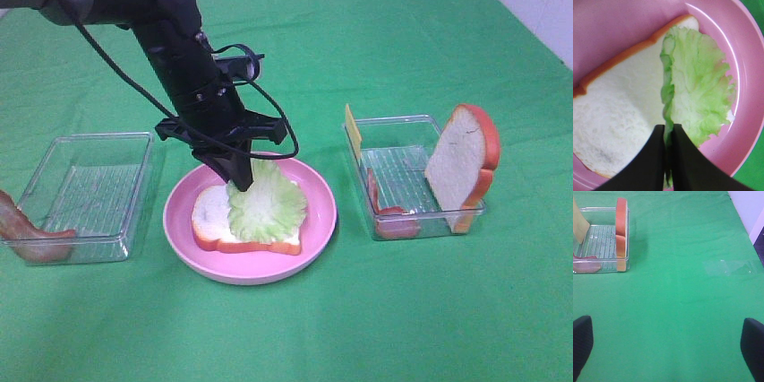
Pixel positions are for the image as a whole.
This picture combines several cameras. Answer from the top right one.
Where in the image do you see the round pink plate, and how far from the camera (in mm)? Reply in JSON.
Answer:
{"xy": [619, 31], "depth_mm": 144}

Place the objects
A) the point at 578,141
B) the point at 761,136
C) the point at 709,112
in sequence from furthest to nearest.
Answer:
the point at 761,136 → the point at 709,112 → the point at 578,141

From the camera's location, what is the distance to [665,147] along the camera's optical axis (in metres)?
0.10

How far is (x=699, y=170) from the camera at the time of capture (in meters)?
0.07

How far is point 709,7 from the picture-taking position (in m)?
0.15

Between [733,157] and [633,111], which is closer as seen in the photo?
[633,111]

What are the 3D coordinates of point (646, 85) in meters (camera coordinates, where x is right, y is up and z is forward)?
(-0.016, 0.007, 0.145)

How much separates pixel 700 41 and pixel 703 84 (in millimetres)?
34

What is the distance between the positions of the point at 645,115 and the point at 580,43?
69mm

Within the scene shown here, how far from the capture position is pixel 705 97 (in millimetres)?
162

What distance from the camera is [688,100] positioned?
0.16m

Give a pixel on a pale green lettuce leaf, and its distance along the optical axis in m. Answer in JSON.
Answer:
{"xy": [699, 87], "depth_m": 0.157}

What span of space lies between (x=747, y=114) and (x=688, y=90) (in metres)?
0.08

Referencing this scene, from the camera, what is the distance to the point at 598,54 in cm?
14.4

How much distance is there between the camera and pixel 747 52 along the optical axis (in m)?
0.17

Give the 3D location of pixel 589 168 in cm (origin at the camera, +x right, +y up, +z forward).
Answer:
(-6.2, -5.8, 15.8)

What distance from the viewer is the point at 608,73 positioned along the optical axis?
13.5 cm

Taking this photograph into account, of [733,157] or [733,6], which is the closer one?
[733,6]

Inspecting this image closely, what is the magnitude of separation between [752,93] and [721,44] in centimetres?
6.0
